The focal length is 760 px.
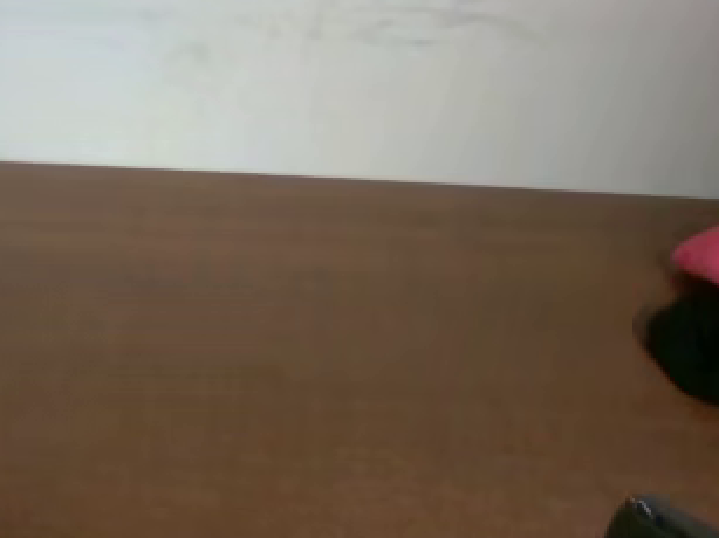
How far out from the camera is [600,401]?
0.407 meters

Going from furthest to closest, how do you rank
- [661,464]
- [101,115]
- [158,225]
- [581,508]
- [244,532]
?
[101,115], [158,225], [661,464], [581,508], [244,532]

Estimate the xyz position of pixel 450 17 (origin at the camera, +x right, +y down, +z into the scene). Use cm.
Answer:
(6.5, -18.6, 57.2)

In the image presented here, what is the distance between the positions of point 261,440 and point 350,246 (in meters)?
0.203

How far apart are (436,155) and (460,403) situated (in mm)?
282

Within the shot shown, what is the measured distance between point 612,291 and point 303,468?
259mm

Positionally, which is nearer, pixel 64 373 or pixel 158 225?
pixel 64 373

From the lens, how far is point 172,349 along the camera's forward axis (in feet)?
1.331

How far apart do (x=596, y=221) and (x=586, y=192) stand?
0.050 meters

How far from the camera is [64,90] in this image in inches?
22.78

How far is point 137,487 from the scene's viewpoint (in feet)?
1.046

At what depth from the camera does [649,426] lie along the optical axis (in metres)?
0.395

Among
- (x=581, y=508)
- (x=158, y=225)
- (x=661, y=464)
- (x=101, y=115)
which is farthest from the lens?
(x=101, y=115)

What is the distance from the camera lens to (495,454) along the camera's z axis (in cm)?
36.5

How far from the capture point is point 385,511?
1.068ft

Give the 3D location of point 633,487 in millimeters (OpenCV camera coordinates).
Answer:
(119, 96, 356)

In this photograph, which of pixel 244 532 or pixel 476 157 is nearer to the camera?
pixel 244 532

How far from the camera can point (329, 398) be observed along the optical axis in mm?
385

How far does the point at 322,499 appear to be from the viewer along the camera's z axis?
32.6 centimetres

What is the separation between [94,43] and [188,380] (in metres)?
0.314

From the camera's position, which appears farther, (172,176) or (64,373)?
(172,176)

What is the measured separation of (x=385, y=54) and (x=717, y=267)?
270mm

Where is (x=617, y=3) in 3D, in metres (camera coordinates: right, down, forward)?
(0.183, -0.192, 0.574)
